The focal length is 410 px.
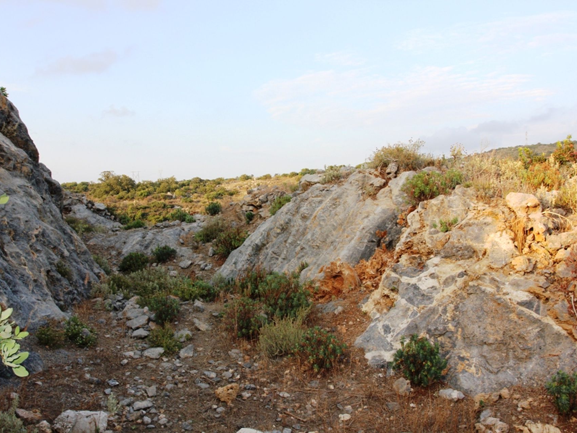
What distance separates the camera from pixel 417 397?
5.71 m

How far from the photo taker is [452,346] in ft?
20.4

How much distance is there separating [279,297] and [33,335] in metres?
4.46

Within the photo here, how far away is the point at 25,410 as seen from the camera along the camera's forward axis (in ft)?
16.2

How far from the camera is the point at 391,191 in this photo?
1036 centimetres

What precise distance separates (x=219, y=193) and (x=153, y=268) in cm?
1572

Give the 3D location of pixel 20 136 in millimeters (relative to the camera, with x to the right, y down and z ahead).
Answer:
(-7735, -2297, 11679)

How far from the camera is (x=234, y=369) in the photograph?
680 cm

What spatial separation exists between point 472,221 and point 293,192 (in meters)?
9.21

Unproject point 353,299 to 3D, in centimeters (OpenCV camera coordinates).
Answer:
(131, 167, 833)

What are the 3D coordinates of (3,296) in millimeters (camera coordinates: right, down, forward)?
(-4594, 1298, 6534)

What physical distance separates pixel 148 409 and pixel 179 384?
786 mm

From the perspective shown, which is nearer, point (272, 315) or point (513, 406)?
point (513, 406)

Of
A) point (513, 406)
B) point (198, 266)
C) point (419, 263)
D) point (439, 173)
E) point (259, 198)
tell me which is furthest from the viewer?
point (259, 198)

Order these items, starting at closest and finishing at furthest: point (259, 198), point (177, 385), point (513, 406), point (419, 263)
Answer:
point (513, 406)
point (177, 385)
point (419, 263)
point (259, 198)

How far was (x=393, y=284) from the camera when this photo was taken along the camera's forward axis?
7625 mm

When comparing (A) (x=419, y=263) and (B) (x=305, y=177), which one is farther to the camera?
(B) (x=305, y=177)

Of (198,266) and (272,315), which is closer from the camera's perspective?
(272,315)

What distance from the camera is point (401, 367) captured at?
6.19 metres

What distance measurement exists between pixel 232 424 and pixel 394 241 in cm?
535

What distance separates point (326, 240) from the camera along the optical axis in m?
10.7

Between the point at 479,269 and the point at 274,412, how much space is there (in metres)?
3.96

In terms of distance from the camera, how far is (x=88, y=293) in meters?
9.68
